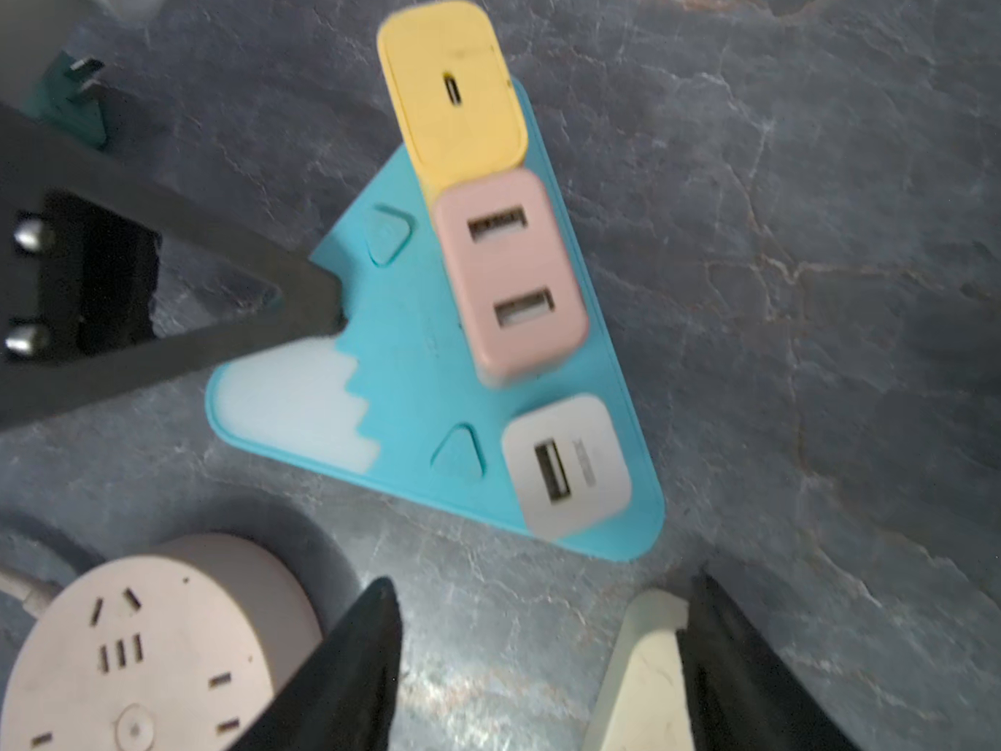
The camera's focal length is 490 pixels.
Can you see whether the grey marbled tabletop located at (895, 282) or the pink plug located at (512, 276) is farther from the camera? Return JSON.
Answer:
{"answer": "grey marbled tabletop"}
What is the direct line distance between the teal triangular plastic socket located at (410, 328) and the pink plug located at (512, 276), in cm? A rough figure will do. Return JSON.
Answer:
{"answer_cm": 5}
What is the longest measurement of the pink plug located at (512, 276), in cm? A rough figure will do. Return JSON.
Answer:
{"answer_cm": 4}
how far the grey marbled tabletop located at (895, 282) from the yellow plug located at (450, 95)
Measure in cm. A rough figure will do. Return JSON.
Answer:
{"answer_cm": 16}
